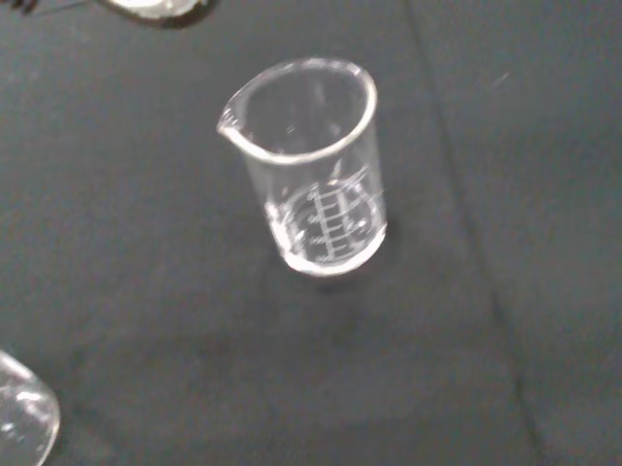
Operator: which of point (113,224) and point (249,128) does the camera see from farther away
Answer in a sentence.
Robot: The farther one is point (113,224).
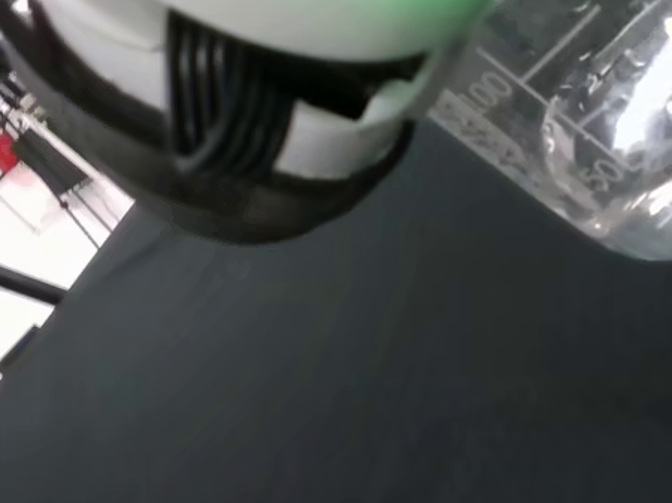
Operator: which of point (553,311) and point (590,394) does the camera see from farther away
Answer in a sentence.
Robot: The farther one is point (553,311).
